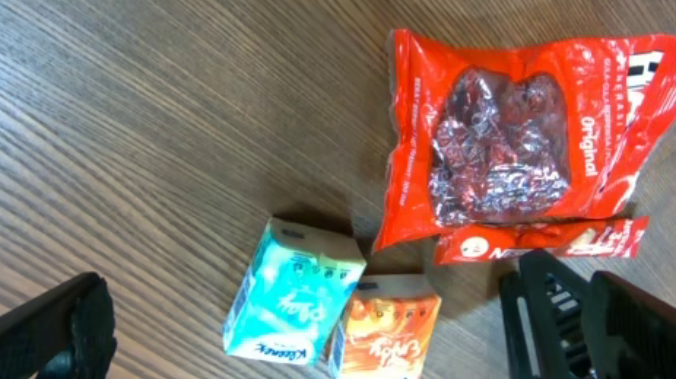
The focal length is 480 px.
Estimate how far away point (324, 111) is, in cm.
23.2
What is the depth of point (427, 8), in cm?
22.4
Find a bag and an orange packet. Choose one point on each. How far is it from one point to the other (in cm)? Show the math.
Bag: at (532, 126), depth ≈ 21.9 cm
Orange packet: at (383, 333), depth ≈ 26.0 cm
Offset in the image plane ≈ 13.1 cm
Depth offset = 26.0 - 21.9 = 4.1 cm
Straight-line distance = √(offset in the image plane² + depth offset²) = √(13.1² + 4.1²) = 13.7 cm
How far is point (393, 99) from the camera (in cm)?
20.9
